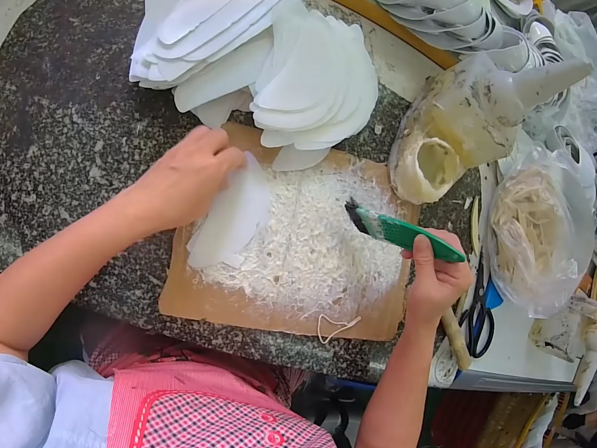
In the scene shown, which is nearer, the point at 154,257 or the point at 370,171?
the point at 154,257

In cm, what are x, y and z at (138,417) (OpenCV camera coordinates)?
(-11.1, 14.0, 18.7)

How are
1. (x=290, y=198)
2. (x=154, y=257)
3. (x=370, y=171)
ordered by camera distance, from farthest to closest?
(x=370, y=171) > (x=290, y=198) > (x=154, y=257)

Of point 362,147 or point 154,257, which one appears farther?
point 362,147

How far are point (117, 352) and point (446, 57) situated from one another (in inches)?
27.00

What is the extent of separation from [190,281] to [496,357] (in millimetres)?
585

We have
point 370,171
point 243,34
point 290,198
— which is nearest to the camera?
point 243,34

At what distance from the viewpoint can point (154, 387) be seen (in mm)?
235

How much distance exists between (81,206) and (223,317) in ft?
0.63

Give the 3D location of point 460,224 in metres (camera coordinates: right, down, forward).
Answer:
(0.248, -0.002, 0.460)

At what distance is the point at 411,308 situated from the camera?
0.991ft

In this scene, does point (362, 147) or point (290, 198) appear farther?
point (362, 147)

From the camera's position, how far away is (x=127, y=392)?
0.674 feet

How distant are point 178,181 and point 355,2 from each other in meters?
0.40

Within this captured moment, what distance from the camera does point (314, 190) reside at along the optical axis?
36.6 centimetres

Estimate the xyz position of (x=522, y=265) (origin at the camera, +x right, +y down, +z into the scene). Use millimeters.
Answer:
(366, 59, 439)

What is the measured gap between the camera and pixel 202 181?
261 mm

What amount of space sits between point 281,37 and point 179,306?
0.30 m

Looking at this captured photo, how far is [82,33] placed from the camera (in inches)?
10.81

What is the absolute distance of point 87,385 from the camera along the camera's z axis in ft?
0.65

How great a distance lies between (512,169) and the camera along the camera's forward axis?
0.47 m

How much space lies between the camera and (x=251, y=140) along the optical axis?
13.59 inches

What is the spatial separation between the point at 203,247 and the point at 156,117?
0.15m
